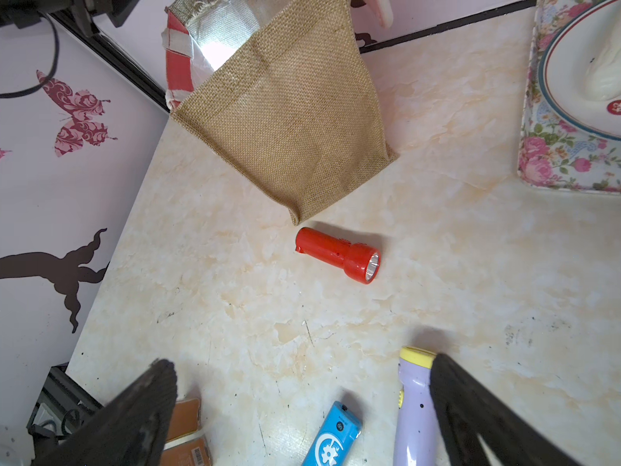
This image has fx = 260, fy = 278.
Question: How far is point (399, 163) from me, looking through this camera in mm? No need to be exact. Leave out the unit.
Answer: 392

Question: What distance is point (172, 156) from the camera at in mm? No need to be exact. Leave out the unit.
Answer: 682

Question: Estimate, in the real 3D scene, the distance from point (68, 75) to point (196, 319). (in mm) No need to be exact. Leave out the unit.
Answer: 641

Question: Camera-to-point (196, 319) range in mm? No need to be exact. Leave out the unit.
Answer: 469

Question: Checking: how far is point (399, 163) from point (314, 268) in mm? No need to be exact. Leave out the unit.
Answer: 195

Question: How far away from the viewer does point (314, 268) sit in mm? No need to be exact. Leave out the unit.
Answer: 399

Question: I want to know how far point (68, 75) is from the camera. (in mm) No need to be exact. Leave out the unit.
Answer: 600

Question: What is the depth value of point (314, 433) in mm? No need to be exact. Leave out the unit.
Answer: 329

